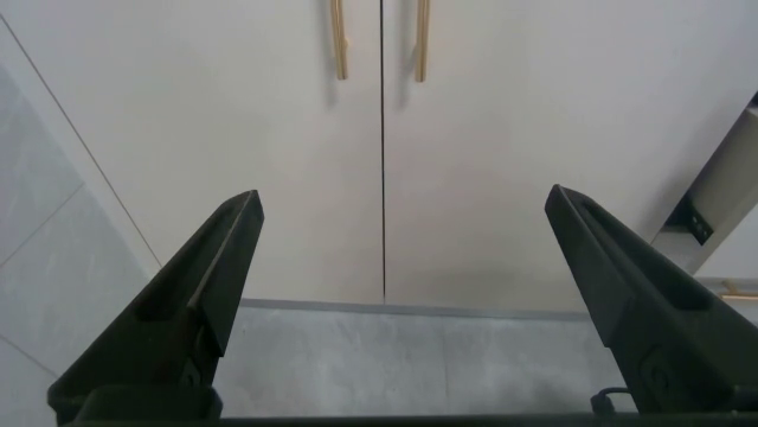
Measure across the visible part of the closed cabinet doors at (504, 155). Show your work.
True size ≈ 36.9 cm
Endpoints: (385, 155), (710, 155)
Apparent size = 710 − 385 = 325 px
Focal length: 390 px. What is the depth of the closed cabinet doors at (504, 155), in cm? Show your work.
Depth = focal length × true size ÷ apparent size = 390 × 36.9 ÷ 325 = 44.3 cm
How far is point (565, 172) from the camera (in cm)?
45.8
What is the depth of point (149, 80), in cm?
40.7
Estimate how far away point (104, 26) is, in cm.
37.1
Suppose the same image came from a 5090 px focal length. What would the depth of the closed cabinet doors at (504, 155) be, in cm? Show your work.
Depth = focal length × true size ÷ apparent size = 5090 × 36.9 ÷ 325 = 577.9 cm
